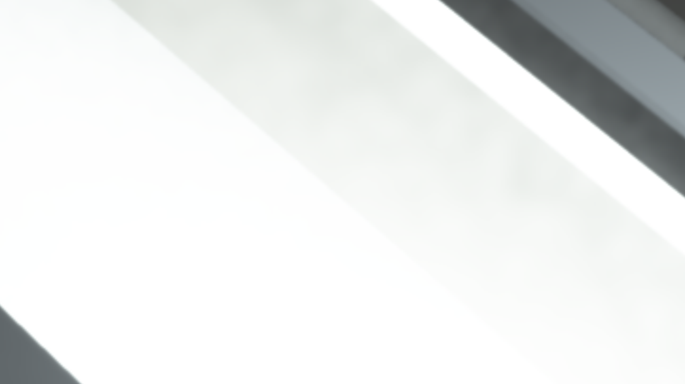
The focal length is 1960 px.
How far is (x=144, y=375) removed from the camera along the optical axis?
37.1 cm

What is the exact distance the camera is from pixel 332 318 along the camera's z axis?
38.3 cm

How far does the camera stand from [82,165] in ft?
1.290

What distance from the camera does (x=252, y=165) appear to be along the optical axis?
39.9cm

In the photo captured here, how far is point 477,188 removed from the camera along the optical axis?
0.359 metres
